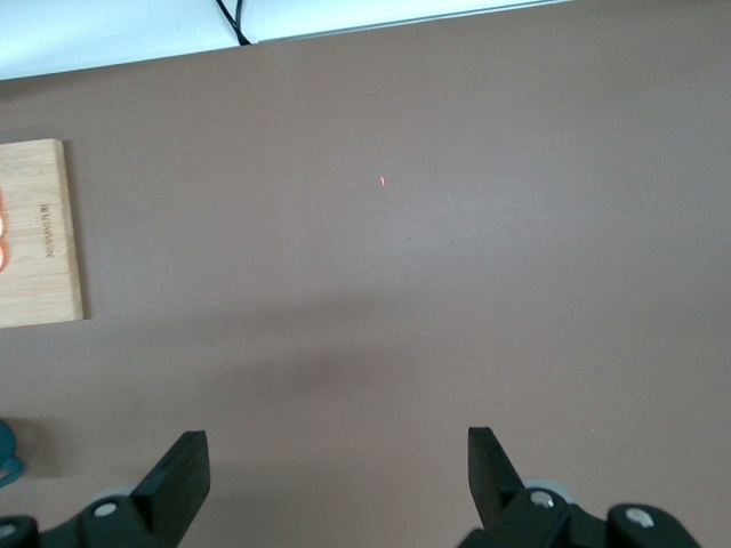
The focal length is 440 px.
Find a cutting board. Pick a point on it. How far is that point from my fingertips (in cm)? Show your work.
Where the fingertips would meet: at (339, 436), depth ≈ 16.4 cm
Cutting board: at (39, 267), depth ≈ 56.8 cm
Ahead = object depth − fingertip depth = 56.8 − 16.4 = 40.4 cm
Right of the fingertips ≈ -41.6 cm
Down from the fingertips ≈ -7.0 cm
Total distance = √(ahead² + right² + down²) = √(40.4² + (-41.6)² + (-7.0)²) = 58.4 cm
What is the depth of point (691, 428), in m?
0.552
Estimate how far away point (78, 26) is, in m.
0.564
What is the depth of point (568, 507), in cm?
10.2
